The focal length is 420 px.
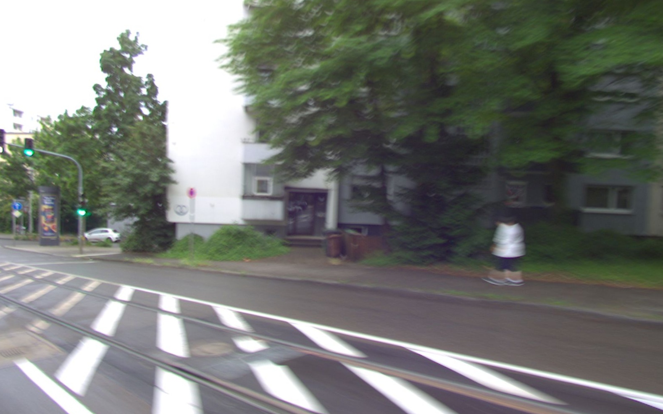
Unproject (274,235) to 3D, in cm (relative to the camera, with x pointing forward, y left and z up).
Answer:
(1928, 267, -127)

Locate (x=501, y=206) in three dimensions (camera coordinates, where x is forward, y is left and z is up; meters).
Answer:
(13.07, -5.18, 0.00)

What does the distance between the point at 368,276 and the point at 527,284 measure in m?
3.87

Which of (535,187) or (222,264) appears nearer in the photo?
(222,264)

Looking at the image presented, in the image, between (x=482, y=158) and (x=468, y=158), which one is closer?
(x=482, y=158)

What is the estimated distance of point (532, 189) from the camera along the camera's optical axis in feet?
71.8

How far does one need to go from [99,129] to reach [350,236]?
65.9 ft

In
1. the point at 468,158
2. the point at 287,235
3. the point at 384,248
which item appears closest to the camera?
the point at 468,158

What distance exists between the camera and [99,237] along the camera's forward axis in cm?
4244

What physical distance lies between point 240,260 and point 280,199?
4.90 metres

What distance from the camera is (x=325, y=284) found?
10.9 metres

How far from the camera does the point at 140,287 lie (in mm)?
9846

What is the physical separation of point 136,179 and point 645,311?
20.7 meters

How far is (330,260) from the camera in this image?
15.5 meters

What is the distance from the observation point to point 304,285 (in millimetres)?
10529

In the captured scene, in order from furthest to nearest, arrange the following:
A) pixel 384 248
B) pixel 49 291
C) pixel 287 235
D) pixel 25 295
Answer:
pixel 287 235
pixel 384 248
pixel 49 291
pixel 25 295

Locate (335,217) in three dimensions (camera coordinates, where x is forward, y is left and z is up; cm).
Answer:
(2114, -21, -54)

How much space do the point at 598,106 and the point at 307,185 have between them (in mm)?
14496

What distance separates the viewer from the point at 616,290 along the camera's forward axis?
8415mm

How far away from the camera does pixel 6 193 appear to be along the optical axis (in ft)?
132

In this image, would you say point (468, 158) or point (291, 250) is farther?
point (291, 250)

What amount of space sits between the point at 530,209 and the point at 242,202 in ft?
46.9

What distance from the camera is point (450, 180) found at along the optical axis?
12.1 m
